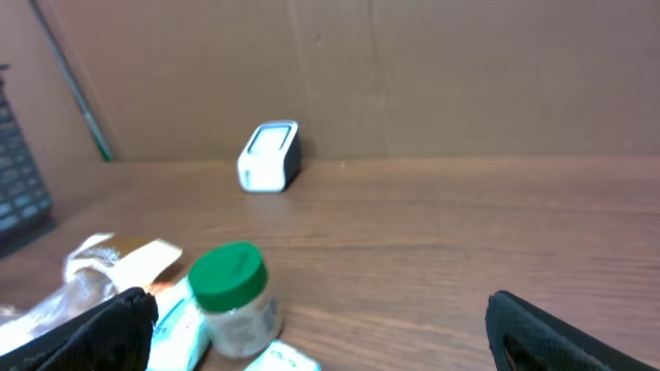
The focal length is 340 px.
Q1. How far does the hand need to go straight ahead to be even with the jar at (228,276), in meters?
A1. 0.146

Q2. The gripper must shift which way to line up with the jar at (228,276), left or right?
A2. left

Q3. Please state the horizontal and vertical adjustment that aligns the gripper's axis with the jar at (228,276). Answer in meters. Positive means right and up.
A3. [-0.082, -0.113]

